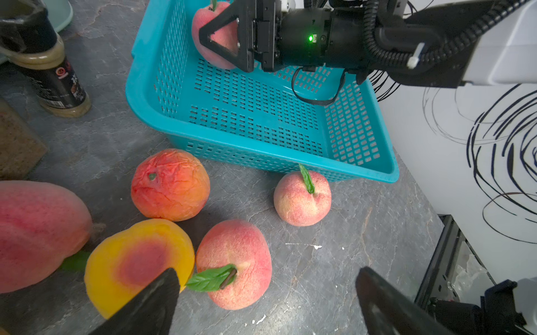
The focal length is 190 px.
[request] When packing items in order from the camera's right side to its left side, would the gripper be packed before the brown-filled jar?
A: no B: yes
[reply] B
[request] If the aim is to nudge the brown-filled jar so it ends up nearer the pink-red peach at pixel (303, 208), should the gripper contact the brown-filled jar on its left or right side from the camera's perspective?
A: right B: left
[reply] B
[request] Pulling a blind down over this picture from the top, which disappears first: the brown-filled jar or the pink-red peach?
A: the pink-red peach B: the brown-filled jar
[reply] B
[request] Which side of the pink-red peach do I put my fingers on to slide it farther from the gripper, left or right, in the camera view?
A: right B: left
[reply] B
